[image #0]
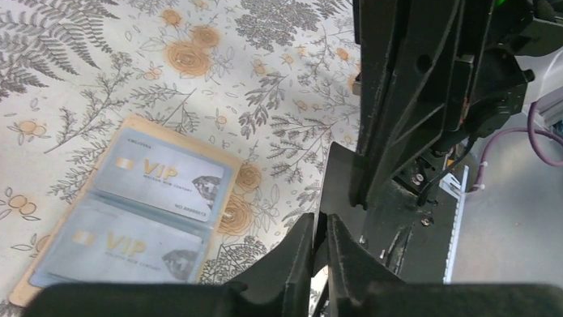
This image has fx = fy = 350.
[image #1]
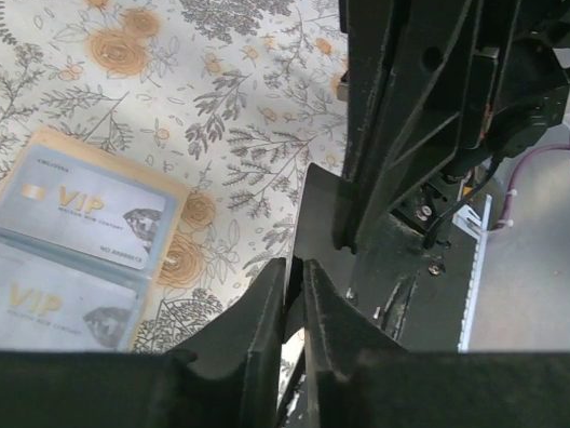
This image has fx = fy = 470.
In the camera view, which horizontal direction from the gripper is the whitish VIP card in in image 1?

Left

